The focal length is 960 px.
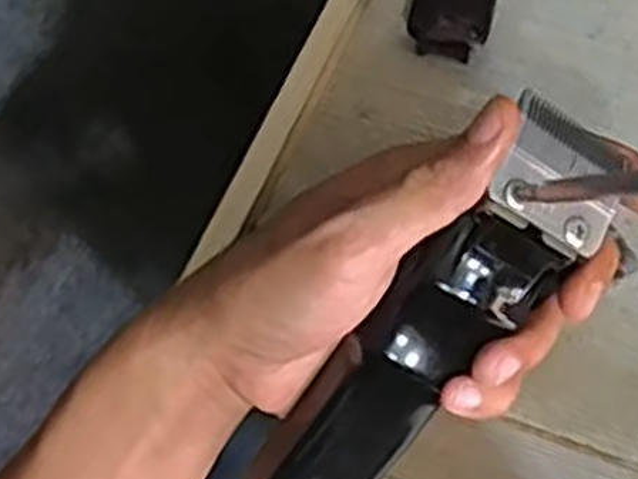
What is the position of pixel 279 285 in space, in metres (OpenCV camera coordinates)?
(-0.011, 0.014, 0.296)

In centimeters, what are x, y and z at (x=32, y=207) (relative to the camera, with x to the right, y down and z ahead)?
(-19.0, -2.3, 67.2)

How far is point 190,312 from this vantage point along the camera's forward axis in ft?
1.051

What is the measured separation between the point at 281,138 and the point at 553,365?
141 mm

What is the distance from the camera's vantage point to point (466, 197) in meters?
0.283

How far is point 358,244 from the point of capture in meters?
0.285

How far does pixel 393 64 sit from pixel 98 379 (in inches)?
6.95

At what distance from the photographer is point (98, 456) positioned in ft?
1.130

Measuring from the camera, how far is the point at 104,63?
67.7cm

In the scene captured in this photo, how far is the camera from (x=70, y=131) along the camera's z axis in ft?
2.219

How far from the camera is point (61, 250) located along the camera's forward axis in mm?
715

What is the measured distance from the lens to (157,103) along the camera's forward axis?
72.7 cm

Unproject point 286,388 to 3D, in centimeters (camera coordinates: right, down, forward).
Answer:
(-1.0, 5.1, 33.9)

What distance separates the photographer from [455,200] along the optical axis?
282 millimetres
